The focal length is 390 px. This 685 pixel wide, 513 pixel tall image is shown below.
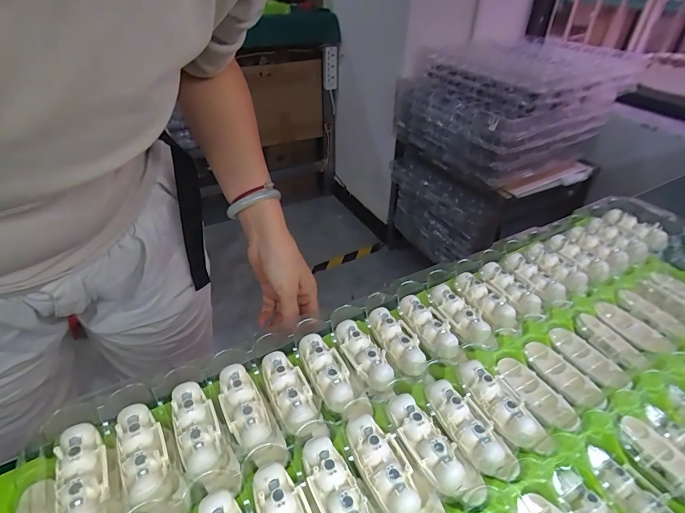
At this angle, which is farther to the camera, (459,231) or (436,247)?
(436,247)

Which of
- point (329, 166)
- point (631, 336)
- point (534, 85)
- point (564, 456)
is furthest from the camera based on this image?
point (329, 166)

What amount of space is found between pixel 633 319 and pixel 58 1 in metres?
0.433

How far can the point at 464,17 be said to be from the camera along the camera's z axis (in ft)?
3.887

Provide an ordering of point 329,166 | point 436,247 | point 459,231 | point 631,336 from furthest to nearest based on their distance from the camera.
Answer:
point 329,166, point 436,247, point 459,231, point 631,336

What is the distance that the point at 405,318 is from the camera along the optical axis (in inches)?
12.47

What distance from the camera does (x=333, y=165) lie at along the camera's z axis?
1.904 metres

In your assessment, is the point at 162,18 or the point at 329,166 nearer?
the point at 162,18

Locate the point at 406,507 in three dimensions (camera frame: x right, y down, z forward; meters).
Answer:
(0.034, 0.134, 0.208)

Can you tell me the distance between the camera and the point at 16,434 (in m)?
0.482

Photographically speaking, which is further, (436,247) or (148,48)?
(436,247)

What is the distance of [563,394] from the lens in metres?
0.276

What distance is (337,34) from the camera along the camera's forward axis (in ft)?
4.927

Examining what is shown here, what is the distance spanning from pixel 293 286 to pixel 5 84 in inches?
10.86

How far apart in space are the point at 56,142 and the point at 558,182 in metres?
1.169

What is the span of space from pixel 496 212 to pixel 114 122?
100.0 cm

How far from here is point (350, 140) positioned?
1.701m

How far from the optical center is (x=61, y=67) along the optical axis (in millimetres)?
186

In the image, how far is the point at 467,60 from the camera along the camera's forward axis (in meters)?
1.154

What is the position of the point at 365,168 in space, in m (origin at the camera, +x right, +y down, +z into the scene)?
(0.097, -0.378, 1.662)

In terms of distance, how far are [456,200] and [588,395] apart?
2.953 feet

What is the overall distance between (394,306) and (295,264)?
13.4cm

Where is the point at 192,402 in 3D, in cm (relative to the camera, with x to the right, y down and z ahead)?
(-9.6, 9.3, 24.7)
